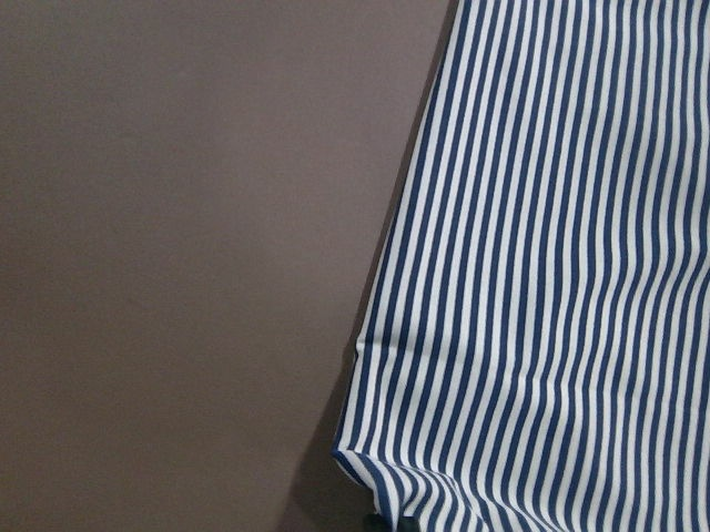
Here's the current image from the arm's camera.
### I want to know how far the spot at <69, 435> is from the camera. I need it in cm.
19.1 cm or so.

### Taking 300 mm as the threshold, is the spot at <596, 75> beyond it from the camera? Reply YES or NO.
NO

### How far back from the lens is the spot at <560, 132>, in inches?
Roughly 8.4 in from the viewpoint.

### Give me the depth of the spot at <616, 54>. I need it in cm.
That's 21.7 cm.

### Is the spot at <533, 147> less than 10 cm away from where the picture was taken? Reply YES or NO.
NO

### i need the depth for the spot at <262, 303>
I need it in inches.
Looks like 7.9 in.

